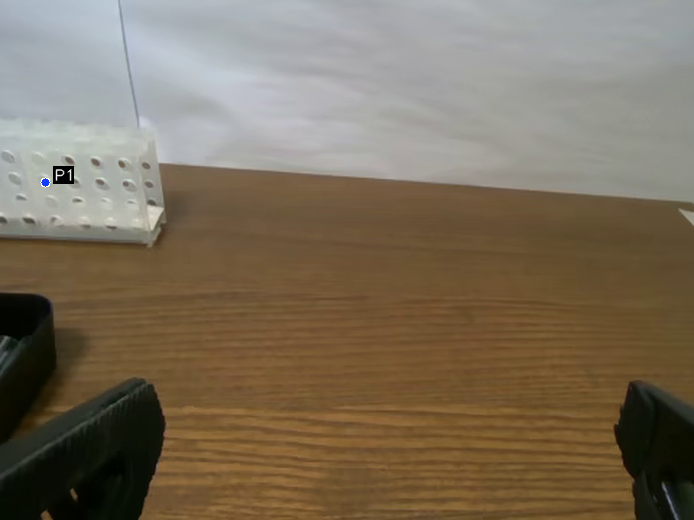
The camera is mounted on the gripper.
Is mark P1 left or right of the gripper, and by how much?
Close to 31.2 centimeters left.
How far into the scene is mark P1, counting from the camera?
It's about 39.7 centimeters away.
